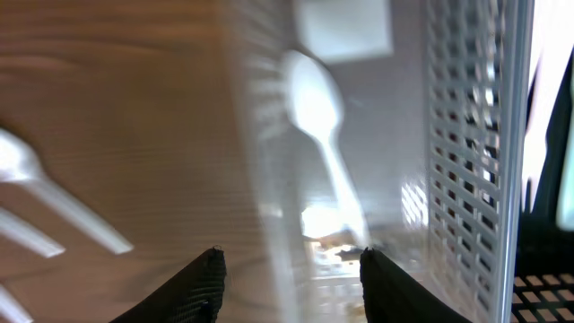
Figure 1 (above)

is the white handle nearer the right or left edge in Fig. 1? Left
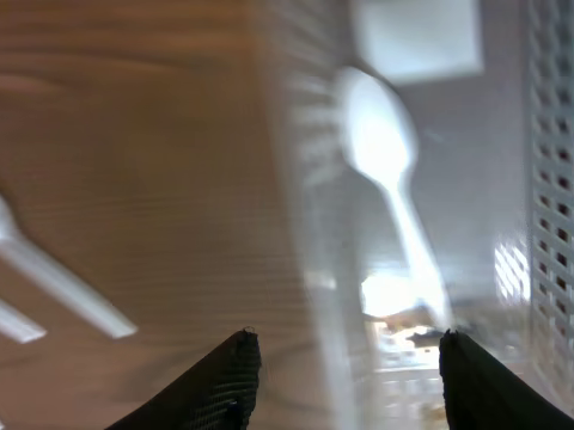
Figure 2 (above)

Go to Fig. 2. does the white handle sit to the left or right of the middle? Left
